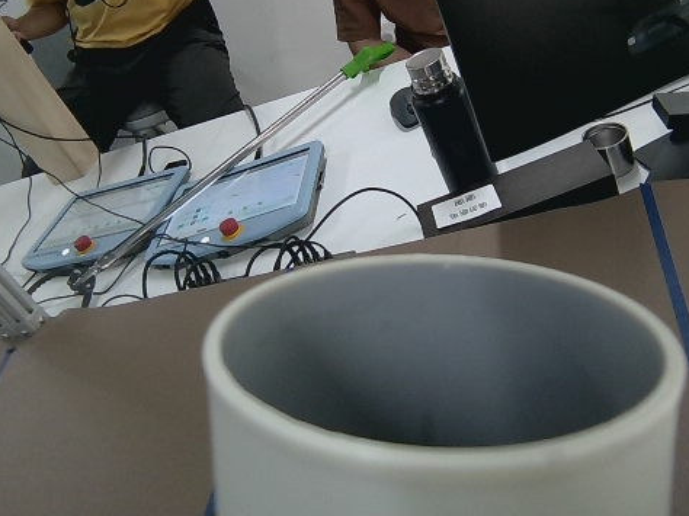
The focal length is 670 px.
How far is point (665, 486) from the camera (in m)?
0.106
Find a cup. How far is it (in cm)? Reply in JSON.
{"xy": [384, 384], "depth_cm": 15.9}
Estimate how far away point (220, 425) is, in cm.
10.6
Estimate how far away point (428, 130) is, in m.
0.843
